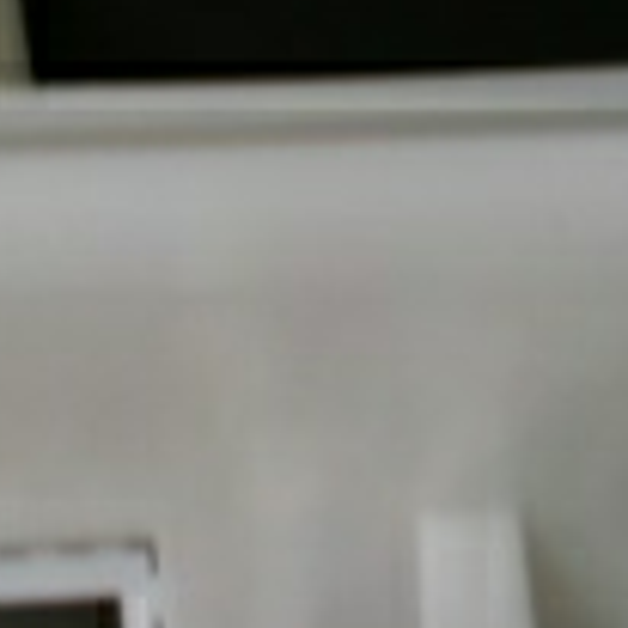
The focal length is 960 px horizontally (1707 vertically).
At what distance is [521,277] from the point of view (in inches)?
3.83

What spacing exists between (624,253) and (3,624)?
0.07 meters

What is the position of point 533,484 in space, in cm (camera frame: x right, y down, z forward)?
(2.4, 1.0, 10.3)

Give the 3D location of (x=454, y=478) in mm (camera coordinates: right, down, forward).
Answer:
(15, 10, 103)

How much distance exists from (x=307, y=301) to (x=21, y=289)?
2.9 cm

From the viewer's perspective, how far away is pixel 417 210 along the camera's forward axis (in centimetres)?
9.7

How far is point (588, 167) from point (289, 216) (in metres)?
0.03

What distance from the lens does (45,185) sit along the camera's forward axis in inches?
3.87

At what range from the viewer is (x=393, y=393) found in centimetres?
10.1

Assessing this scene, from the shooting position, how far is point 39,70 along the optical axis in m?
0.14

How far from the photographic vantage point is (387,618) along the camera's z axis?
108 millimetres

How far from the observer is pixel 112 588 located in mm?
109

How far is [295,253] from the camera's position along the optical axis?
9.8 cm

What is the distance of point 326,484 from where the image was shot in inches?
4.11

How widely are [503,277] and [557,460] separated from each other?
0.045 feet

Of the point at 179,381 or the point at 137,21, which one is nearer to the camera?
the point at 179,381

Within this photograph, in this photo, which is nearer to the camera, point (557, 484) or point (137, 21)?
point (557, 484)

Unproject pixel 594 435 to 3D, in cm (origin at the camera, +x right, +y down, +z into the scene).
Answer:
(3.0, 0.7, 10.1)
